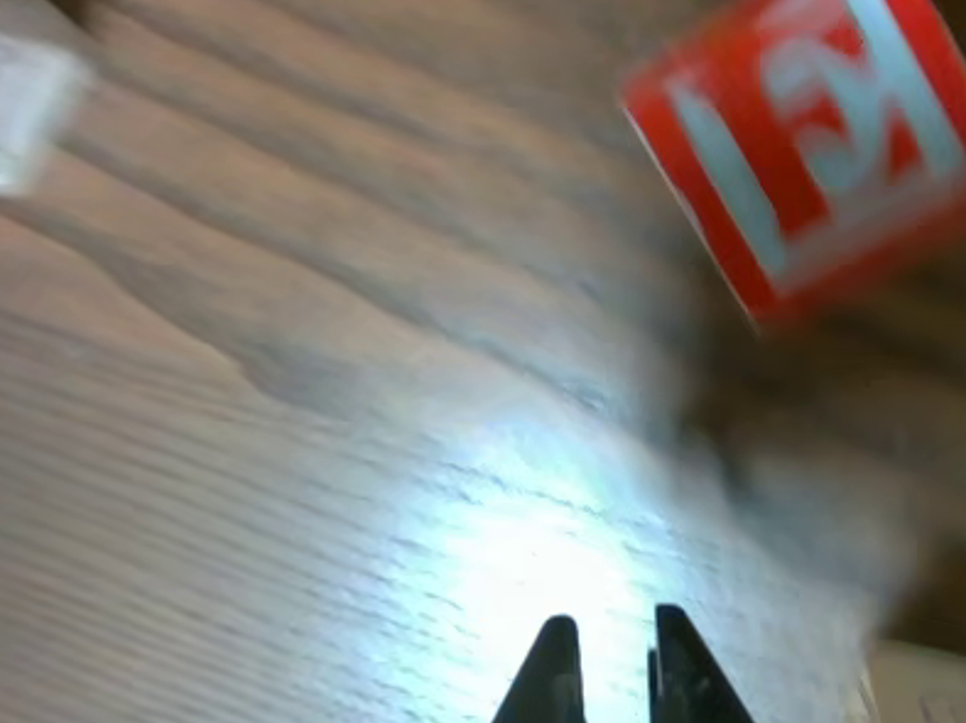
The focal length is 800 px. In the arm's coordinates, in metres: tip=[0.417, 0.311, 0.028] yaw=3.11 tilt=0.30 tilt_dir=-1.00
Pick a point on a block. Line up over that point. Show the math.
Block: at (812, 113)
Going straight down, the gripper lands at: (633, 567)
Offset right in the image ≈ 0.022 m
Offset up in the image ≈ 0.065 m
Image right, in the arm's axes = (cos(yaw), sin(yaw)) = (cos(3.11), sin(3.11)) = (-1.000, 0.032)
Image up, in the arm's axes = (-sin(yaw), cos(yaw)) = (-0.032, -1.000)
Move = offset right · image right + offset up · image up = 0.022 · (-1.000, 0.032) + 0.065 · (-0.032, -1.000) = (-0.024, -0.064) m
New position = tip + move = (0.417, 0.311) + (-0.024, -0.064) = (0.393, 0.247) m
Length of the move = √((-0.024)² + (-0.064)²) = 0.068 m
Lined up already (within 0.02 m)? 0.068 ≥ 0.02, so no
